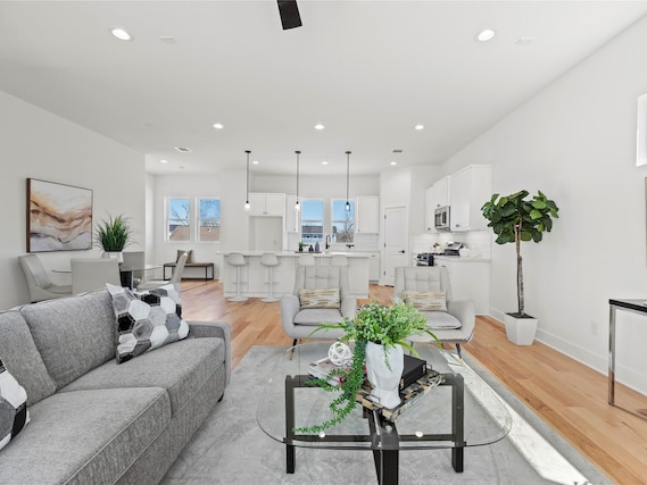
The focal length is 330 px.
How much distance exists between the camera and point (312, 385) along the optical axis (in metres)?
1.72

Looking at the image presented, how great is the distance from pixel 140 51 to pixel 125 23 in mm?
444

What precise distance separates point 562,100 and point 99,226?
6870mm

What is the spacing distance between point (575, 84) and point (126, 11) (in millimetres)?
4326

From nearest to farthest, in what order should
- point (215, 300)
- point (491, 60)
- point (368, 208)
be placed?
1. point (491, 60)
2. point (215, 300)
3. point (368, 208)

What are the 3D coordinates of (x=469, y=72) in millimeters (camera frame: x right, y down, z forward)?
(1600, -1868, 3520)

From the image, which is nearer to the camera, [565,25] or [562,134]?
[565,25]

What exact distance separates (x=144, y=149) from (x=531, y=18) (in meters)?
7.01

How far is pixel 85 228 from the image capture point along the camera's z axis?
5.84 metres

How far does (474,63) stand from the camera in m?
3.33

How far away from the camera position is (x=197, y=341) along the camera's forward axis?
2358mm

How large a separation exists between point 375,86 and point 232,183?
5.83 m

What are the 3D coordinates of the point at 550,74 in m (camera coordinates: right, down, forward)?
(2.52, -1.86, 3.53)

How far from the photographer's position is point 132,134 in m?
6.06

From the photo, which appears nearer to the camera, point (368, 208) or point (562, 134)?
point (562, 134)

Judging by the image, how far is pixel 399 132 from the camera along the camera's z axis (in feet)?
18.0

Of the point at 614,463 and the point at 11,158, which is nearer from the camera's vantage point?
the point at 614,463

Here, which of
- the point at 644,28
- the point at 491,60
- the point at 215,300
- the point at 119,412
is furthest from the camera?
the point at 215,300

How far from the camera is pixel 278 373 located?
200 cm

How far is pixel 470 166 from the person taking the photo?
5344 millimetres

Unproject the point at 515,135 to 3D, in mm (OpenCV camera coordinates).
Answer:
(2693, -1493, 4466)

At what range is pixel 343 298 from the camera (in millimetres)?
3663

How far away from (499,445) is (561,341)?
225 cm
